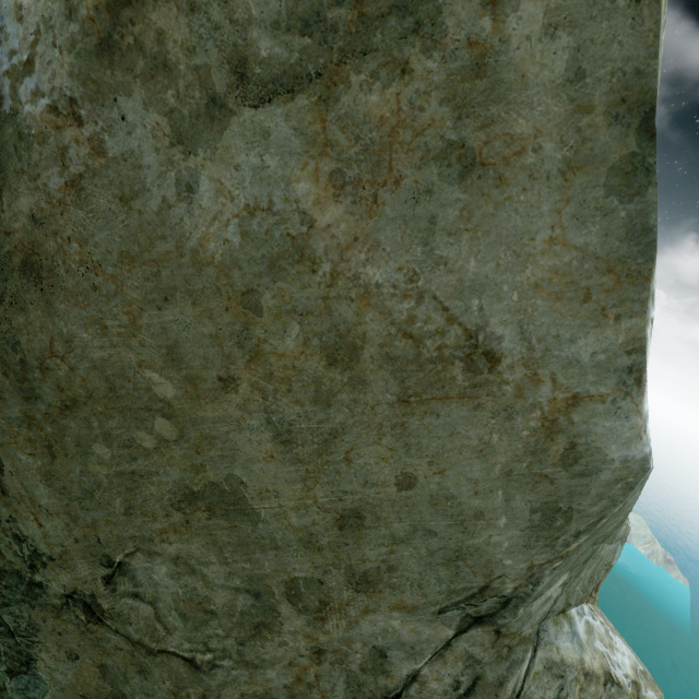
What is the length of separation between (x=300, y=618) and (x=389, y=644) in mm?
372

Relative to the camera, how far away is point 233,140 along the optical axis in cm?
101

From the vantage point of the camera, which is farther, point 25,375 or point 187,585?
point 187,585

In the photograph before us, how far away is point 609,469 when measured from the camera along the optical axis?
1155 mm

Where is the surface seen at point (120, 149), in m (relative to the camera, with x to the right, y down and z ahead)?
(-0.68, -0.59, 1.04)

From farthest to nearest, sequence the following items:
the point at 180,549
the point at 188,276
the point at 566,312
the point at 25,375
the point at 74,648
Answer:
the point at 74,648
the point at 180,549
the point at 25,375
the point at 188,276
the point at 566,312

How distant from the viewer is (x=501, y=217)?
1009 millimetres

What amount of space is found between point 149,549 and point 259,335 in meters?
1.05

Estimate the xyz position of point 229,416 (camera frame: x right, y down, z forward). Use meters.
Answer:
(-0.42, 0.24, 1.23)

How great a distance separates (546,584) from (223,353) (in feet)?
4.96

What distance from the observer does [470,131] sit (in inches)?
38.2

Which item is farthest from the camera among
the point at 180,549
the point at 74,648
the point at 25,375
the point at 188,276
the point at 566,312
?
the point at 74,648

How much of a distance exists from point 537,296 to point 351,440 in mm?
747

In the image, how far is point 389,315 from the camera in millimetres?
1092

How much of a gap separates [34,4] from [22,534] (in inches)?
74.7

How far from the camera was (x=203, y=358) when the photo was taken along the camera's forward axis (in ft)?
3.87

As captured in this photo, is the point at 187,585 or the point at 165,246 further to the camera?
the point at 187,585

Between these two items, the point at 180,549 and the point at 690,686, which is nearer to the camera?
the point at 180,549

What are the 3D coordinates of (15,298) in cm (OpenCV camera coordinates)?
(-114, -17, 119)

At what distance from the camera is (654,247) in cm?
98

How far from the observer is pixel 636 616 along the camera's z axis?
48.7 m

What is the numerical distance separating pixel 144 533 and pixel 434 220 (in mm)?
1595

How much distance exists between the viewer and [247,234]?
3.51 feet
